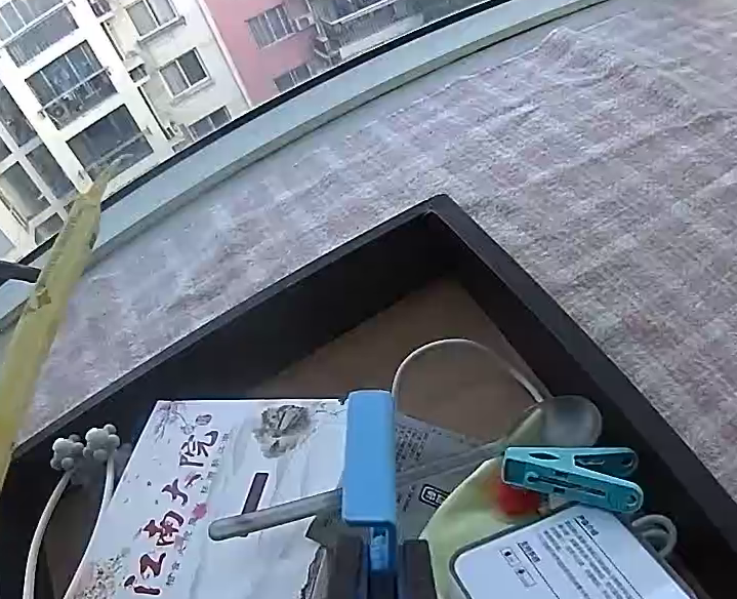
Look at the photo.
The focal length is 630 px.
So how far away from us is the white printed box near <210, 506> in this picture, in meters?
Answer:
~0.26 meters.
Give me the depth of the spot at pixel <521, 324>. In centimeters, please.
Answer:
~30 centimeters.
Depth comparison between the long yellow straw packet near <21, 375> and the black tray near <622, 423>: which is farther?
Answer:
The black tray.
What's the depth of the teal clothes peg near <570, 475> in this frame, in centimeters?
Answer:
~22 centimeters.
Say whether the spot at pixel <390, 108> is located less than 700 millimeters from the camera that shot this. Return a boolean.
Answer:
True
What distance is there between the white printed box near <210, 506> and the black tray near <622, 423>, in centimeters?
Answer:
~18 centimeters.
